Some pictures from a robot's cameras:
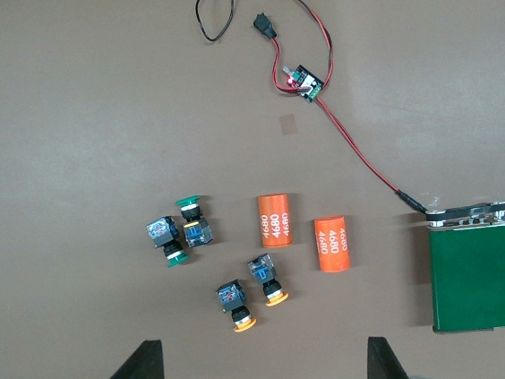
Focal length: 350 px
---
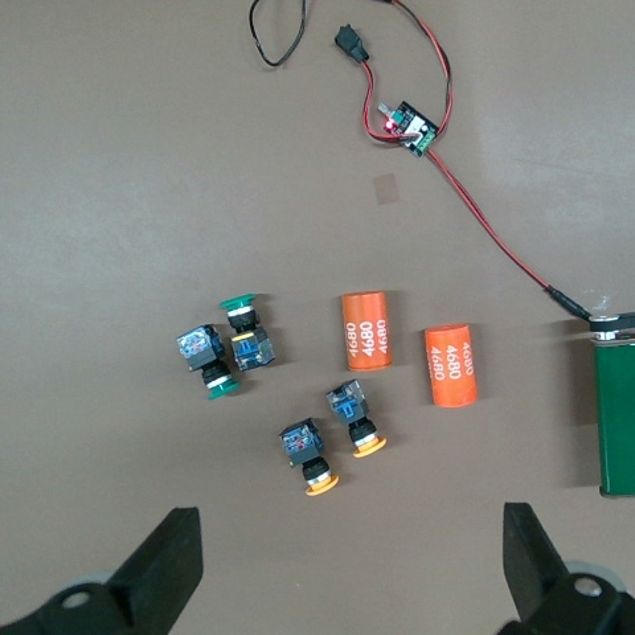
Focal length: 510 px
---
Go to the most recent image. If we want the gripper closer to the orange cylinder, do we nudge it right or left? right
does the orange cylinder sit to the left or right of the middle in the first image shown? right
